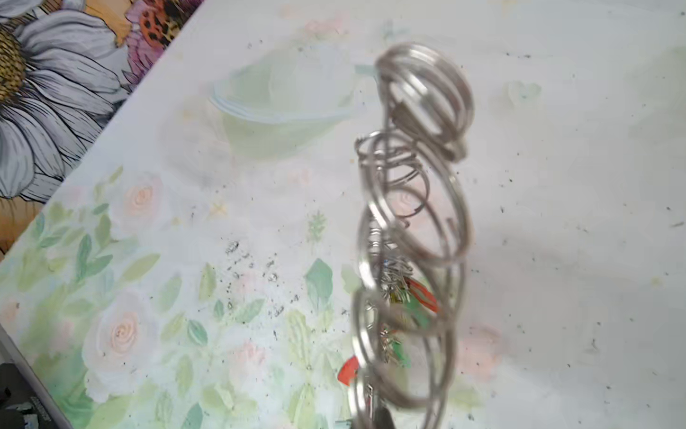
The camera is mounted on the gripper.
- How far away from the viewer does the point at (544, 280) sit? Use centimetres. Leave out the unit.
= 25.5
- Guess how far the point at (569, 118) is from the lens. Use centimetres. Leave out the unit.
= 30.8
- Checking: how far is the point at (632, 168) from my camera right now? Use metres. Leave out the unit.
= 0.267
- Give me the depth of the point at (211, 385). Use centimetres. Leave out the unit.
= 32.3
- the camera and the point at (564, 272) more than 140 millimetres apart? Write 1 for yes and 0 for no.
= 1
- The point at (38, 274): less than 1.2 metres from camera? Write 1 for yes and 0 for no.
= 1
